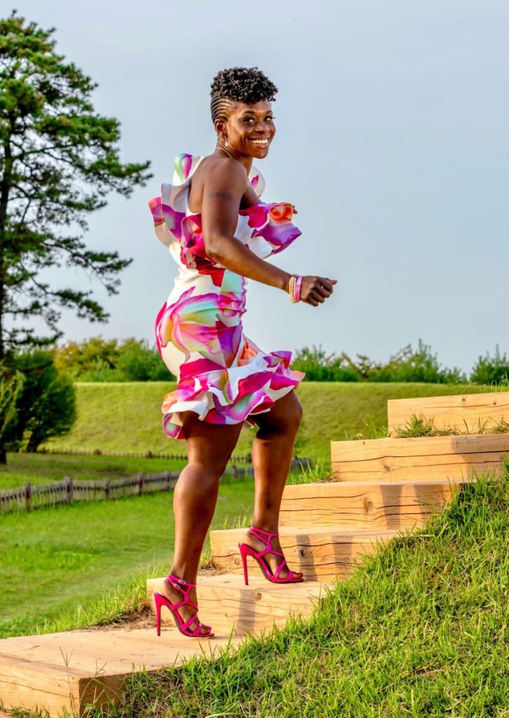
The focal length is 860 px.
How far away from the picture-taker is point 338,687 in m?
3.14

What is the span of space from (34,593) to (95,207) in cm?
1294

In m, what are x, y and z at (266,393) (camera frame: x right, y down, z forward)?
(0.05, 0.15, 3.61)

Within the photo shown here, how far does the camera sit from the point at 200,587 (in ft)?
13.4

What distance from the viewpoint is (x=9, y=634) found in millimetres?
6344

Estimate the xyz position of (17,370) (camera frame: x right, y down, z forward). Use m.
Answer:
(-5.26, 0.26, 19.11)

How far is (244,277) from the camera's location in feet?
11.8

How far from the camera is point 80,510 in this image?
13617 mm

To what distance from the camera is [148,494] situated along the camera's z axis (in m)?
16.1

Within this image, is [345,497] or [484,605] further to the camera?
[345,497]

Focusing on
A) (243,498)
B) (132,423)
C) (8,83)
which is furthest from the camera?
(132,423)

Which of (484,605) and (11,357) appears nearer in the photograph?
(484,605)

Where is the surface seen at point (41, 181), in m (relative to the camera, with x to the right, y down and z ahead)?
(-4.84, -4.04, 19.55)

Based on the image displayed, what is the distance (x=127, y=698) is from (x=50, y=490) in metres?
11.0

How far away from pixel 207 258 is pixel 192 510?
105cm

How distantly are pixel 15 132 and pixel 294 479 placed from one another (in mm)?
15953

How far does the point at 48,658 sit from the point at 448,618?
165 centimetres

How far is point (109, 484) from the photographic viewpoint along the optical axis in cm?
1521

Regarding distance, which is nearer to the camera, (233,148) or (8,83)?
(233,148)

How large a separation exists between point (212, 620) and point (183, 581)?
1.90 ft

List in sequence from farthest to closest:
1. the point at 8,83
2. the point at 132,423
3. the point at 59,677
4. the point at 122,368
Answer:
the point at 122,368, the point at 132,423, the point at 8,83, the point at 59,677

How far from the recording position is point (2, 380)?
18703 millimetres

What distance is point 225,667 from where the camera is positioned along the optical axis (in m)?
3.33
